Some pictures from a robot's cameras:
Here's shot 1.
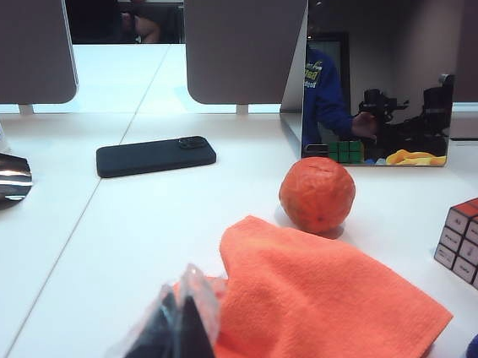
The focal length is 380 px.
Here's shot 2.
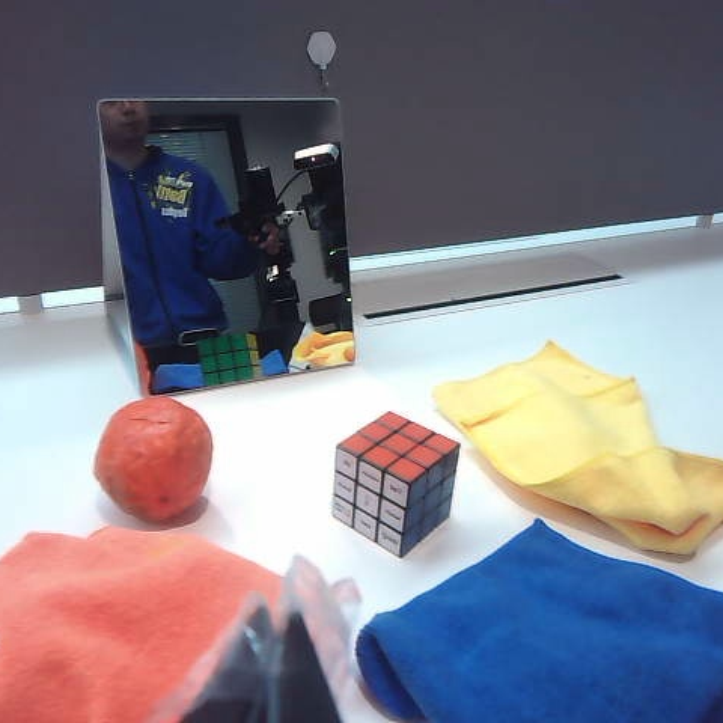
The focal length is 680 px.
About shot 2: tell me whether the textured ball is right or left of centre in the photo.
Left.
